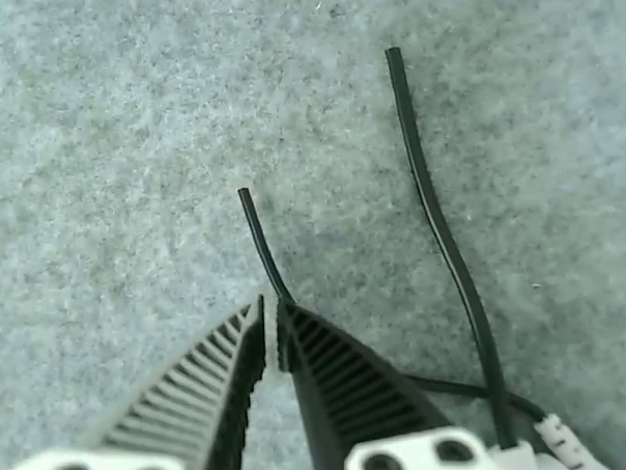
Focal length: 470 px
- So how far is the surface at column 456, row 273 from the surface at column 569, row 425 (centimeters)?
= 5.3
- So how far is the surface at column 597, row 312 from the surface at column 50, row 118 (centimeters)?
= 18.4
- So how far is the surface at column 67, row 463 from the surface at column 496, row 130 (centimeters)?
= 13.7
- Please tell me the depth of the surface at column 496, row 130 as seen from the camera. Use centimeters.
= 14.6
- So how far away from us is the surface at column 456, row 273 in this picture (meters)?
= 0.141
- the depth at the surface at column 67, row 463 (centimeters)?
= 6.9
